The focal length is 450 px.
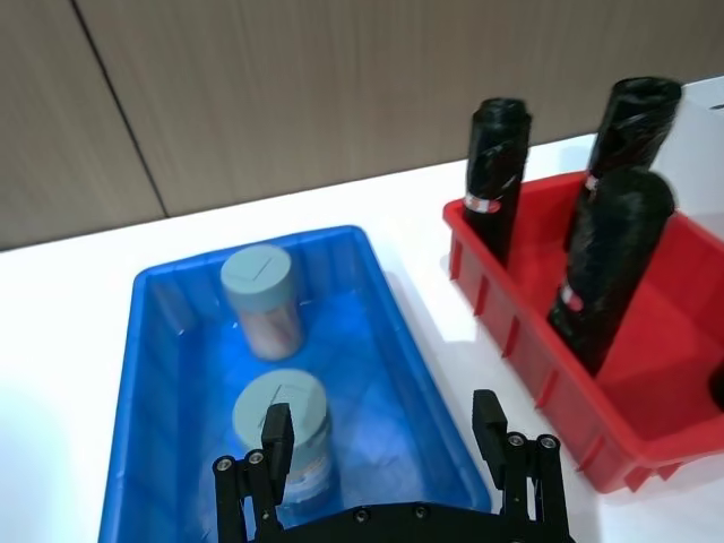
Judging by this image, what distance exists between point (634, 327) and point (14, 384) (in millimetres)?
494

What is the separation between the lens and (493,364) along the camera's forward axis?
342mm

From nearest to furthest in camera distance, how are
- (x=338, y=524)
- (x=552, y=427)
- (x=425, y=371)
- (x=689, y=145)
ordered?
(x=338, y=524)
(x=425, y=371)
(x=552, y=427)
(x=689, y=145)

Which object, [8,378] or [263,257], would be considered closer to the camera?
[263,257]

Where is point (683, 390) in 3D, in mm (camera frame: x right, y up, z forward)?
(227, -88, 313)

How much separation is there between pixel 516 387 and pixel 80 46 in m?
0.453

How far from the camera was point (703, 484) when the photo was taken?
0.271 metres

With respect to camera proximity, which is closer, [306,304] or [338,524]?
[338,524]

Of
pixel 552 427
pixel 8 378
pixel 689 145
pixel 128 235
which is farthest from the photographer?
pixel 128 235

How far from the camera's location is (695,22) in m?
0.542

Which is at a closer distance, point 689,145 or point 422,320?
point 422,320

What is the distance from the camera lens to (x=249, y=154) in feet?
1.593

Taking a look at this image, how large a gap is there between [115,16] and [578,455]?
48.6 centimetres

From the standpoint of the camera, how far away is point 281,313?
31.1 centimetres

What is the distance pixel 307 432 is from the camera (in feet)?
0.701

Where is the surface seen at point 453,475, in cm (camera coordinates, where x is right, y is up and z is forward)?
(4.4, -10.4, 22.0)

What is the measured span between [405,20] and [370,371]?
344mm

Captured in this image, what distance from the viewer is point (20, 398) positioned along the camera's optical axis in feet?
1.106

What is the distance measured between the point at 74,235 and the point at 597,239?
19.98 inches

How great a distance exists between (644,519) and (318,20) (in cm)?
46.3

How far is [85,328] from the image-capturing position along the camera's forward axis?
1.270 ft

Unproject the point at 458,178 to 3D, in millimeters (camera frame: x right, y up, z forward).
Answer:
(115, 107, 541)

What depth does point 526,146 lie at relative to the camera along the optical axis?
0.309 metres
